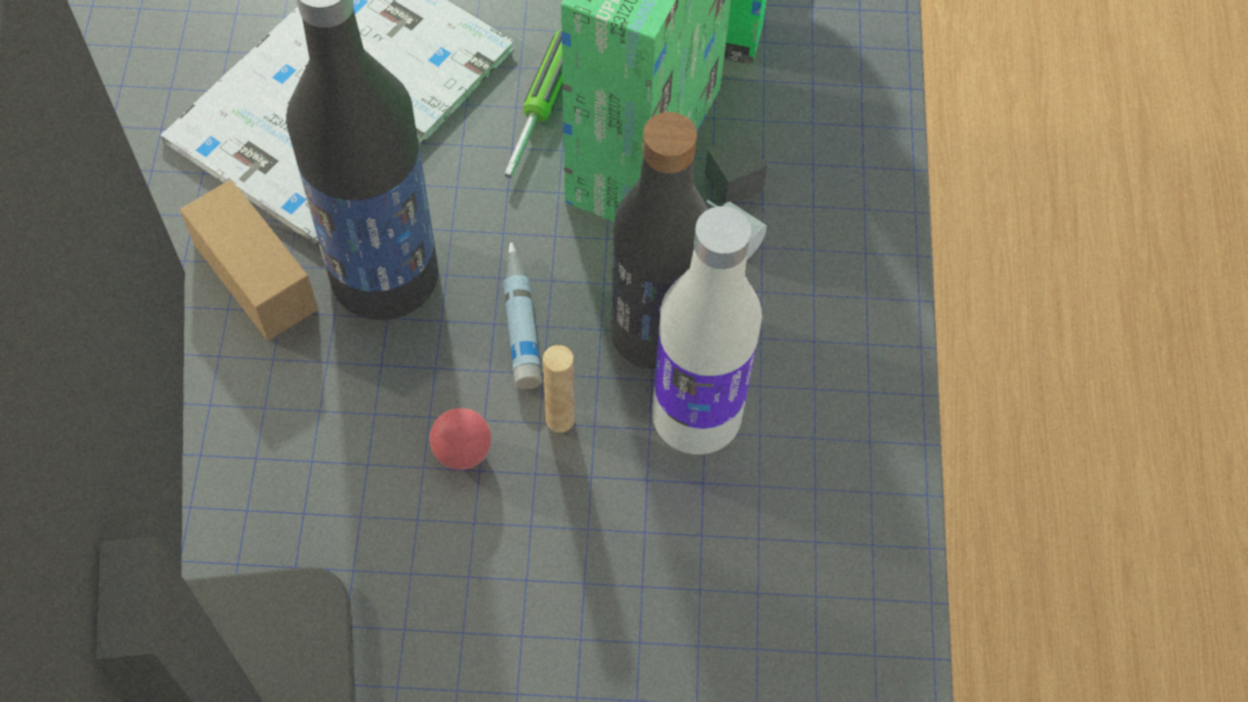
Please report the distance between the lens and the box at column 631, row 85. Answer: 0.995 m
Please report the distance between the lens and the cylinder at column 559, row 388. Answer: 1.005 m
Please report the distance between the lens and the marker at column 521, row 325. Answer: 1.081 m
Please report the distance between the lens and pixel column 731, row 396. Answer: 0.992 m
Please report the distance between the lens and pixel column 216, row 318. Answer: 1.099 m
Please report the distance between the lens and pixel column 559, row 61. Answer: 1.183 m
